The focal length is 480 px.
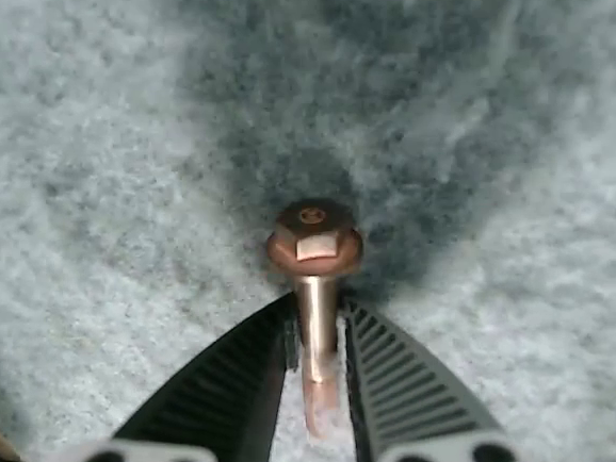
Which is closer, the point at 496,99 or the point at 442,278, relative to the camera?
the point at 496,99

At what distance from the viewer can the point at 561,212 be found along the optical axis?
8.8 centimetres

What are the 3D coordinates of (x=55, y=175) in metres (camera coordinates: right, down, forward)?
(-0.057, -0.013, 0.111)

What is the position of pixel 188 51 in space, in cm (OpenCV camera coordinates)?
(-2.2, -3.3, 8.9)

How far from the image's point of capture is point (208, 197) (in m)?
0.105

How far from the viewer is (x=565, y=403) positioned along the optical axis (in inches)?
4.44

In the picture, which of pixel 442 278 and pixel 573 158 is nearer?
pixel 573 158

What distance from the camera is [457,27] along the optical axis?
7.6 centimetres

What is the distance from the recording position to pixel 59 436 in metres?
0.174

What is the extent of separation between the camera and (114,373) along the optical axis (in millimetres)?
147

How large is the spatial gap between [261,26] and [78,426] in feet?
0.495

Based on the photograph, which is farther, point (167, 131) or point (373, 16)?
point (167, 131)

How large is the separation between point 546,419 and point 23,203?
0.453 feet

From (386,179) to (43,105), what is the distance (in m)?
0.073

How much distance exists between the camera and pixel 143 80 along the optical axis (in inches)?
3.70

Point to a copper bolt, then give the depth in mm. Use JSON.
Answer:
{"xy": [315, 264], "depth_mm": 96}

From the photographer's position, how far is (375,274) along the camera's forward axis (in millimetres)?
106

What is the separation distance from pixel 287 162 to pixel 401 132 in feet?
0.076
